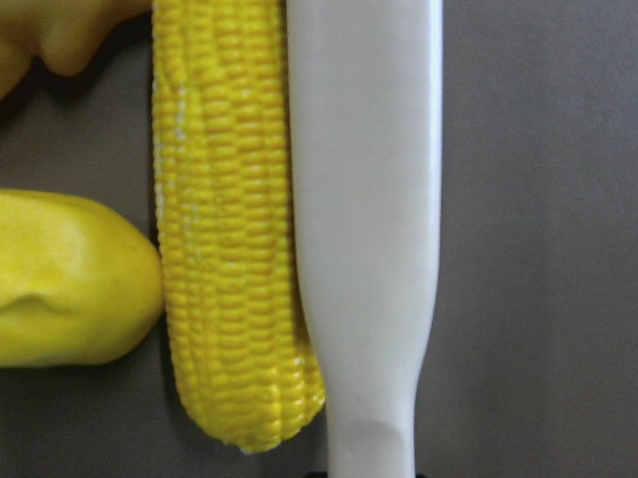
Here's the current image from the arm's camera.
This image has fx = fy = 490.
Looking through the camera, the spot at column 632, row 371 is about 0.207 metres away.
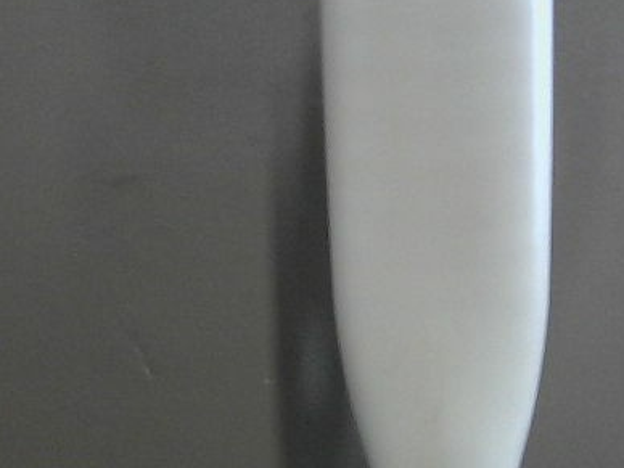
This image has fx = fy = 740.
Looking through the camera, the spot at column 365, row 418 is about 0.152 metres away.
